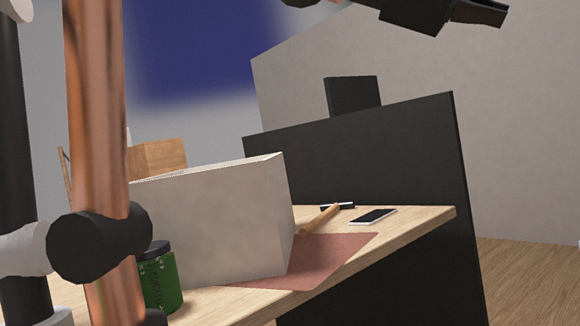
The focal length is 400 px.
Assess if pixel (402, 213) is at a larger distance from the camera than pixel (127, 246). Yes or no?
Yes.

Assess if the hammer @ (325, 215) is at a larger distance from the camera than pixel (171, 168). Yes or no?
No.

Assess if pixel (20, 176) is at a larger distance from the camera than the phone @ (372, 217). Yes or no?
No.

